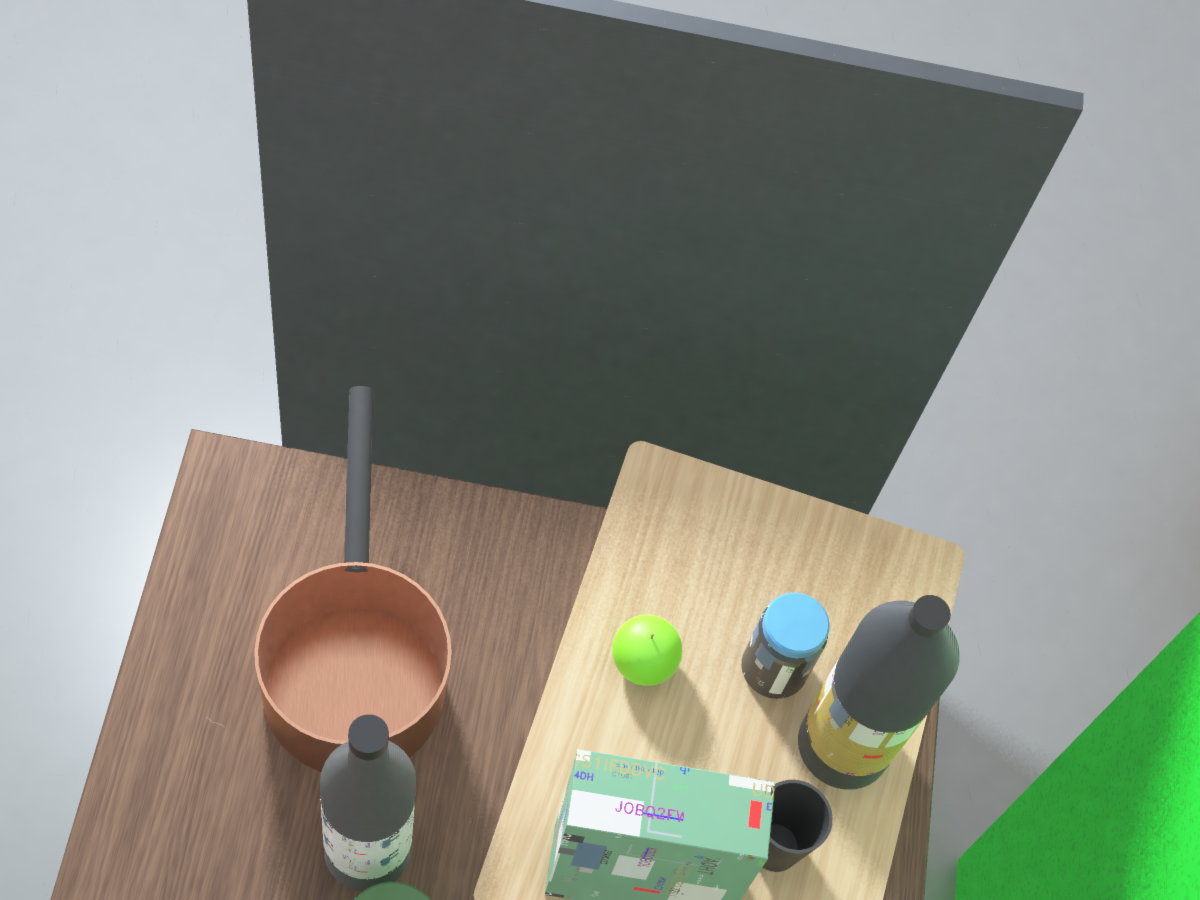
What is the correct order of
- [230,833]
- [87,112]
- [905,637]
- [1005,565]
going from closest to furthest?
[905,637]
[230,833]
[1005,565]
[87,112]

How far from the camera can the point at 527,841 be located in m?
1.70

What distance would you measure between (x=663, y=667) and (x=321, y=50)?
0.67 metres

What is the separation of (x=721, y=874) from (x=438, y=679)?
348 mm

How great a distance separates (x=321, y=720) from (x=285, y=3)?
0.66 m

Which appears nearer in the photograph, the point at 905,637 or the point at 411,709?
the point at 905,637

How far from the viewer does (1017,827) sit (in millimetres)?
2385

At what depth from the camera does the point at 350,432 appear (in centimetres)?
174.8

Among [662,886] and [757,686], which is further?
[757,686]

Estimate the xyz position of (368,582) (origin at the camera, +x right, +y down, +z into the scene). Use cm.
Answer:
(-21.0, 12.0, 173.7)

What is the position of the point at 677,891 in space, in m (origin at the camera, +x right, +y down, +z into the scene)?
(0.065, 0.372, 1.616)

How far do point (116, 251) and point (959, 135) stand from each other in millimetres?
1593

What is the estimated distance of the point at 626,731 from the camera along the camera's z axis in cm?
176.0

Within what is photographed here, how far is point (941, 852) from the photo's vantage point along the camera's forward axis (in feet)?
8.71

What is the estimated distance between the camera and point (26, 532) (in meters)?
2.73

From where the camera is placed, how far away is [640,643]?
5.705 ft

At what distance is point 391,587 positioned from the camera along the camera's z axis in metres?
1.73
